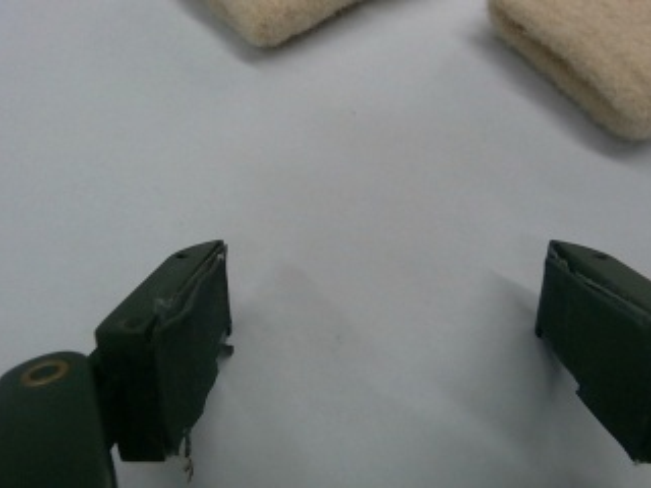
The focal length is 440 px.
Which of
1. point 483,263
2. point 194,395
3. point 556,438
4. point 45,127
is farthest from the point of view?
point 45,127

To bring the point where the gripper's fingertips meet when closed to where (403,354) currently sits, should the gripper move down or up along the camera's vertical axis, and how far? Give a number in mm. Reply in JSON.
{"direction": "down", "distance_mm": 21}

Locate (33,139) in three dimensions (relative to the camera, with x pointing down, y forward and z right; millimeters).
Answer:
(-34, 146, -93)

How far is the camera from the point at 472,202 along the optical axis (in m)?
0.13

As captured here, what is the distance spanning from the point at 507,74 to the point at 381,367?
0.12 meters

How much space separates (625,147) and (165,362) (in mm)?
150

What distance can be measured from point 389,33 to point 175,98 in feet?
0.27

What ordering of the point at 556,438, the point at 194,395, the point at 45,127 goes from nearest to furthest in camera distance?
the point at 194,395 < the point at 556,438 < the point at 45,127

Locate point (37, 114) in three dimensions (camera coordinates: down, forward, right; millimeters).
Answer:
(-43, 151, -95)

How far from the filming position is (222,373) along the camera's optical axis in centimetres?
10.3

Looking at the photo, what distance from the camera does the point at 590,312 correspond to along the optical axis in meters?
0.07

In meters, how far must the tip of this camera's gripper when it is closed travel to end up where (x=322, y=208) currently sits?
0.03

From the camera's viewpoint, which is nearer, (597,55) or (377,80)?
(597,55)

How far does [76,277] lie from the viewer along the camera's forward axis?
0.399 feet

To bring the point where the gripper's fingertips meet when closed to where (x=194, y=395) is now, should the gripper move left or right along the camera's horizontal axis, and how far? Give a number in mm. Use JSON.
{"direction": "left", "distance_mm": 36}

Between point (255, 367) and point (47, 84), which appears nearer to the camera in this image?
point (255, 367)

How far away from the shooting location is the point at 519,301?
116 mm

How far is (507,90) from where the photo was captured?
153mm

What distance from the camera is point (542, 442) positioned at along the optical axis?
100 millimetres

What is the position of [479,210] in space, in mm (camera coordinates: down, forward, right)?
(-10, 129, 46)

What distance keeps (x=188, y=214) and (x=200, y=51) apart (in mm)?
71

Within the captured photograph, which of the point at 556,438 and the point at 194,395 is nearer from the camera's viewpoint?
the point at 194,395

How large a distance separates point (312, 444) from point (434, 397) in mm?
31

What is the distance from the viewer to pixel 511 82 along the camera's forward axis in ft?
0.51

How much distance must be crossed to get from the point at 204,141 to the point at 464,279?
0.09m

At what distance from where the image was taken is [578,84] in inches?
5.55

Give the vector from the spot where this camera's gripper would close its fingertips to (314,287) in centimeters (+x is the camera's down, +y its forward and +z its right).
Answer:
(0.5, 0.7, -1.7)
